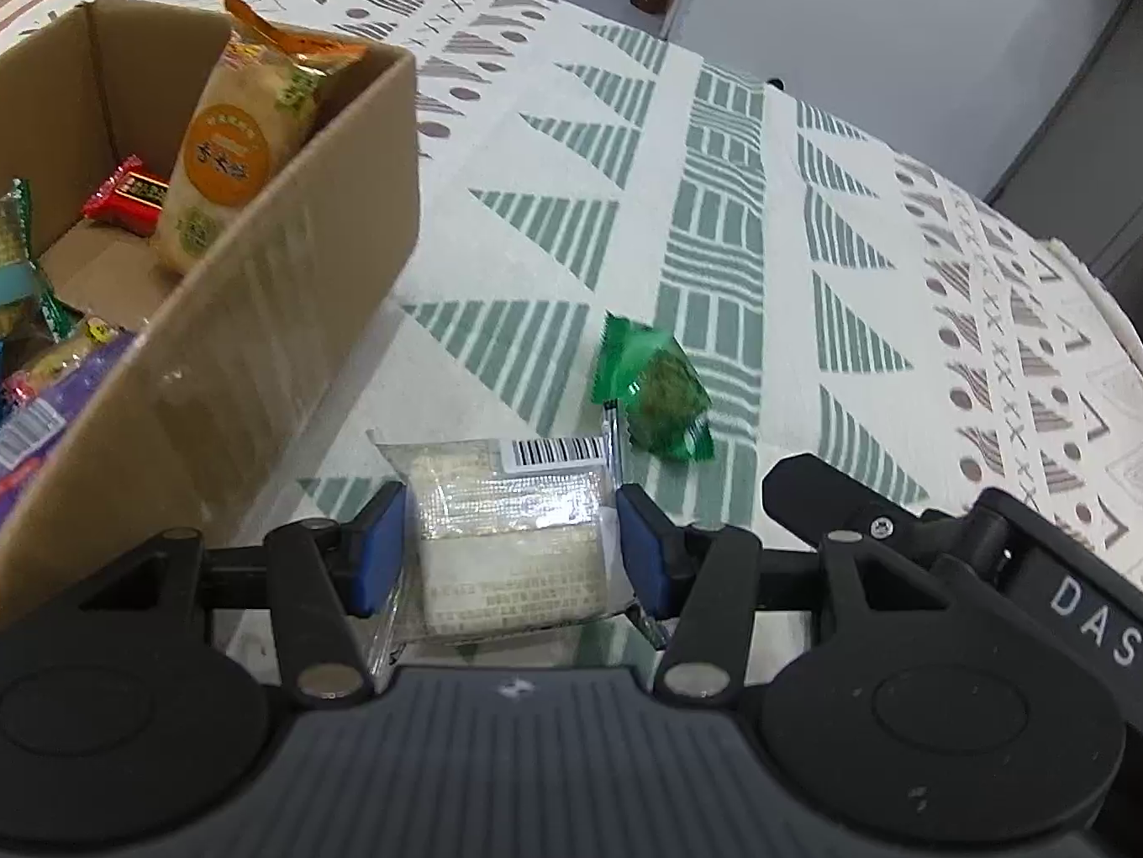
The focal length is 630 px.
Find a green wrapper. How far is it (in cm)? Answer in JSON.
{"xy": [645, 372], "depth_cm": 20.8}
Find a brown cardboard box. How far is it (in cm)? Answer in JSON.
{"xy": [239, 349], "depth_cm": 12.1}
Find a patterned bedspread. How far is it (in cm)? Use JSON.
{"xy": [855, 311], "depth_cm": 30.6}
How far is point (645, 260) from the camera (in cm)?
29.4
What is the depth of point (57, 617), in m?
0.058
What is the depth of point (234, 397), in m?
0.124
